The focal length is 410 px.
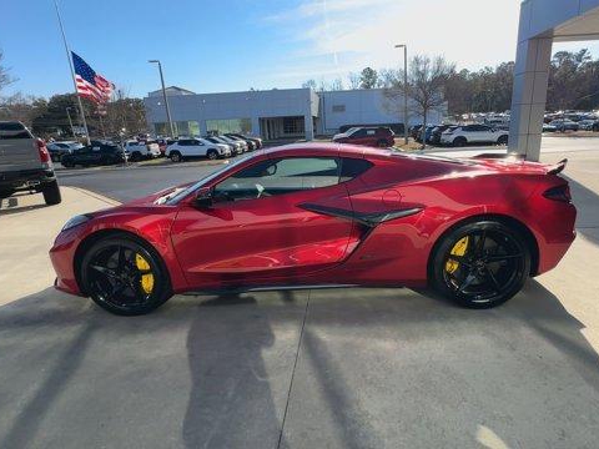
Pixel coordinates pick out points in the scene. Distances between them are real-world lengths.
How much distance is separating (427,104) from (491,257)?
106 feet

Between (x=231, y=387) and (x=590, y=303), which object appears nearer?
(x=231, y=387)

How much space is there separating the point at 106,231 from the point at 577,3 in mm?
10879

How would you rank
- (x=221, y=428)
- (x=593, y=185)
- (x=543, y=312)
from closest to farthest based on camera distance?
1. (x=221, y=428)
2. (x=543, y=312)
3. (x=593, y=185)

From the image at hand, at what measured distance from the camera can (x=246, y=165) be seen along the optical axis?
11.3 ft

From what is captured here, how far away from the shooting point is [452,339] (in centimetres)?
290

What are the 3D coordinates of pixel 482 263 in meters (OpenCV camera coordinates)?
(1.50, 0.32, 3.28)

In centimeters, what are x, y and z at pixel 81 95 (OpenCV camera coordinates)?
(-1093, -652, 2152)

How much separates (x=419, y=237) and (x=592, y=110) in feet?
307

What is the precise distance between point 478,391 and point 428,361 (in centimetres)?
39

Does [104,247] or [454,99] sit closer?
[104,247]

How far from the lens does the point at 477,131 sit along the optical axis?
25.5 metres

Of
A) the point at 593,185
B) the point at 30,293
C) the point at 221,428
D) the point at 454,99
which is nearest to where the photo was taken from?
the point at 221,428

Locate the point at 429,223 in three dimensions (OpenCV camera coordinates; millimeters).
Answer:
(1027, -6, 3170)

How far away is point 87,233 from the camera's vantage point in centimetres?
357

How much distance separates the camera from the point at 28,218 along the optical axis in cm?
829

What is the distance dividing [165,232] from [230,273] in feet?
2.04

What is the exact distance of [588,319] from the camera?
3.00m

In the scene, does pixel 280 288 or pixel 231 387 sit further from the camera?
pixel 280 288

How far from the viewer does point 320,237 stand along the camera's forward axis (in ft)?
10.6

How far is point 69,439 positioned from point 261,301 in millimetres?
1777

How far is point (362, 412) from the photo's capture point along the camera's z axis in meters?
2.26

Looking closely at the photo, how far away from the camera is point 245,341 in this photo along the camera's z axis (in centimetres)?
311
